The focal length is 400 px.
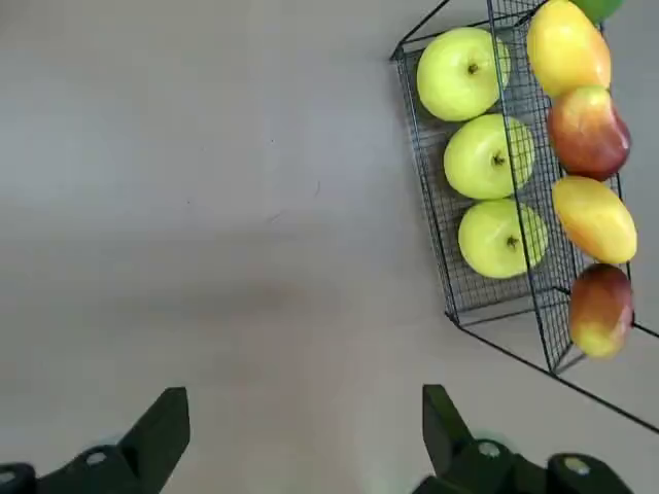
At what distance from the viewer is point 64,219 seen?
0.589 m

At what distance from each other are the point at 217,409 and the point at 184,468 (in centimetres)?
12.4

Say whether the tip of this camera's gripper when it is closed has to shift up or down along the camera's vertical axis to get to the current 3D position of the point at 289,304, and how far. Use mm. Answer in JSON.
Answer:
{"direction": "down", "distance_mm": 31}

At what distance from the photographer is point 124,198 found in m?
0.586

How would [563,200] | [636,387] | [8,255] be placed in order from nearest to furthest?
[563,200] < [8,255] < [636,387]

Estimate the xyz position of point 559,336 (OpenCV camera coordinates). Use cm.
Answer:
(34.8, 13.3, 60.2)

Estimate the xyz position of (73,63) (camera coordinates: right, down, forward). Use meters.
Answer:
(-0.361, -0.260, 0.554)

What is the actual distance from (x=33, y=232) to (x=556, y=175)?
0.772 meters

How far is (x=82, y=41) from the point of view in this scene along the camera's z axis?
55.0 cm

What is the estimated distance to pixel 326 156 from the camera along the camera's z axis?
1.909 ft

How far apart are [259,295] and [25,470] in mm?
523

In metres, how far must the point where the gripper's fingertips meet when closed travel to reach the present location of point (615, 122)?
0.392

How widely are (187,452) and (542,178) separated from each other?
2.297 ft

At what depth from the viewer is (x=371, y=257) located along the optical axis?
60.8cm

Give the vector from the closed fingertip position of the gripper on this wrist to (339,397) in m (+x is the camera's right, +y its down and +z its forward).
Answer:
(0.022, 0.187, 0.488)

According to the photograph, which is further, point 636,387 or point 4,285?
point 636,387

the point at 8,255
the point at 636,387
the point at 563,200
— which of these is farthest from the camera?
the point at 636,387

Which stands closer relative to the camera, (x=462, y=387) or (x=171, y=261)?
(x=171, y=261)

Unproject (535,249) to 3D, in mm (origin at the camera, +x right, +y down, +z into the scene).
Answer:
(266, 1, 514)

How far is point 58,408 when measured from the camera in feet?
2.091

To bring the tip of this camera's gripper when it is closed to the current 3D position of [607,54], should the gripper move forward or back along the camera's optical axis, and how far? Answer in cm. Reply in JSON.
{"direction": "forward", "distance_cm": 21.6}

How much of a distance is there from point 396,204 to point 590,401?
0.463m

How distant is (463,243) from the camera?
54.3 centimetres

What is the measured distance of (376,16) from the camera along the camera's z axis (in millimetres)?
551

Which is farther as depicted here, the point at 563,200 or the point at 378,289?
the point at 378,289

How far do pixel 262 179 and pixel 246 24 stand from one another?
21.4cm

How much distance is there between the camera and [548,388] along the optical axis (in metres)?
0.648
